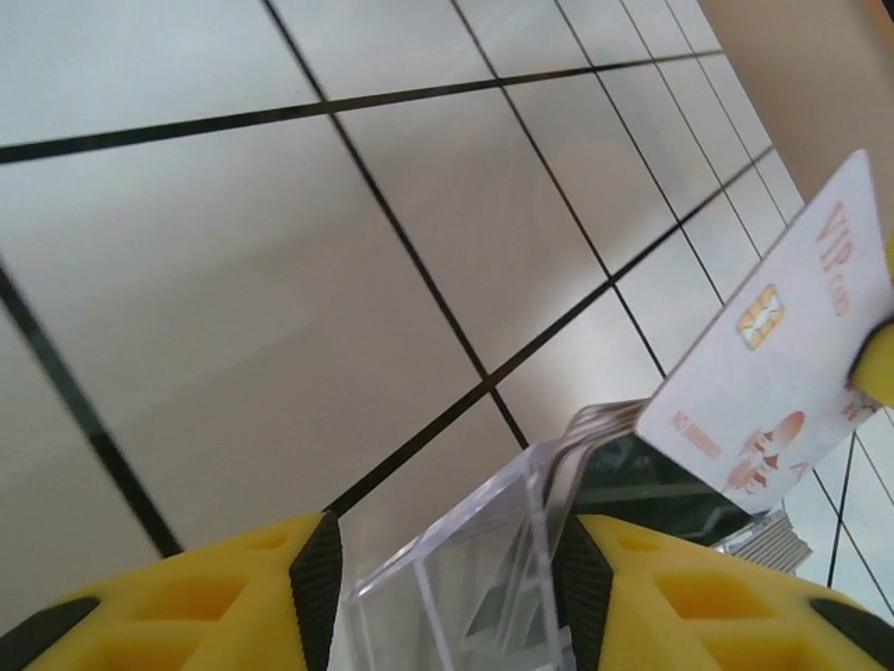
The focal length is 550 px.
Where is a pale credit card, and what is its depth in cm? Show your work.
Pixel: (759, 401)
Endpoints: (703, 479), (883, 253)
Span in the image = sqrt((883 - 703)^2 + (479 - 253)^2) = 289 px
Actual span: about 5.3 cm
Depth = focal length * actual span / span in the image = 550 * 5.3 / 289 = 10.1 cm
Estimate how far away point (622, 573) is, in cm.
7.0
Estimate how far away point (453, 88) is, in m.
0.22
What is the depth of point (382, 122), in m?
0.18
